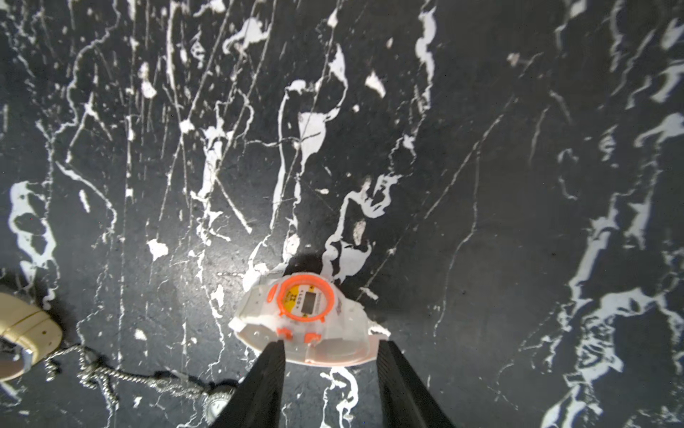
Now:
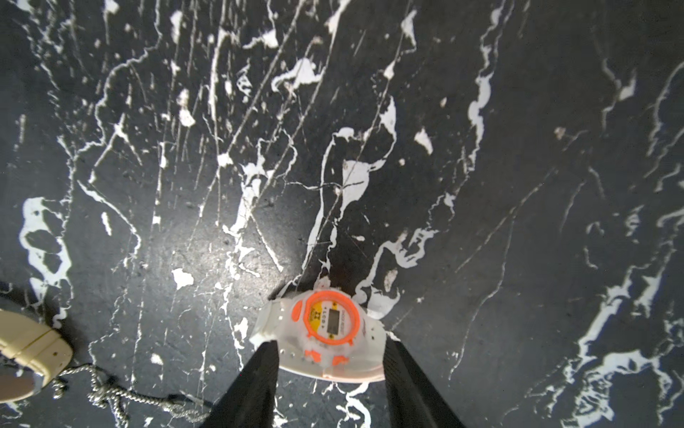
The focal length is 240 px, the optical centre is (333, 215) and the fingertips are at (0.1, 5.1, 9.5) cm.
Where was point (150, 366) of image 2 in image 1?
[134, 343]
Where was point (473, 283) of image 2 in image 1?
[445, 228]
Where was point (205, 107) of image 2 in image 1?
[164, 77]
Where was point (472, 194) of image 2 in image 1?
[431, 133]
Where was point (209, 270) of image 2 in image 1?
[182, 238]
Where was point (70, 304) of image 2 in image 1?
[57, 284]
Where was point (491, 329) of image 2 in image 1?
[471, 276]
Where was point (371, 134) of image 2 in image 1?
[322, 84]
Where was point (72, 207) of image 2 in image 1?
[52, 187]
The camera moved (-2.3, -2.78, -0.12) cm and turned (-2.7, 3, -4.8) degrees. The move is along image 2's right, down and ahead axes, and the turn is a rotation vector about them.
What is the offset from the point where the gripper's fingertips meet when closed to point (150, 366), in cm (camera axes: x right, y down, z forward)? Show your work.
In image 1: (134, 343)
Lens distortion: small
Without the rotation = (134, 343) rotated by (2.7, -3, 4.8) degrees = (107, 317)
Disparity in y = 317 − 366 = -49 px
Pixels from centre = 317 − 215 = 102 px
Depth = (focal length × move down − pixels from centre × move ahead) / disparity = (240 × (-2.78) − 102 × (-0.12)) / (-49) = (-667.2 − (-12.24)) / (-49) = -654.96 / (-49) = 13.4 cm
Right of the camera ≈ -10.3 cm
Down from the camera ≈ 7.9 cm
Offset = (right, down, depth) − fingertips = (-10.3, 7.9, 13.4) − (0.1, 5.1, 9.5) = (-10.4, 2.8, 3.9) cm
Would the fingertips close on that exact spot? no
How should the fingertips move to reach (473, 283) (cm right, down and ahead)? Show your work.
In image 1: (445, 228)
Lens distortion: small
Without the rotation = (445, 228) rotated by (2.7, -3, 4.8) degrees = (429, 225)
Disparity in y = 225 − 283 = -58 px
Pixels from centre = 225 − 215 = 10 px
Depth = (focal length × move down − pixels from centre × move ahead) / disparity = (240 × (-2.78) − 10 × (-0.12)) / (-58) = (-667.2 − (-1.2)) / (-58) = -666 / (-58) = 11.5 cm
Right of the camera ≈ 6.7 cm
Down from the camera ≈ 3.0 cm
Offset = (right, down, depth) − fingertips = (6.7, 3.0, 11.5) − (0.1, 5.1, 9.5) = (6.6, -2.1, 2.0) cm
Would the fingertips close on that exact spot? no
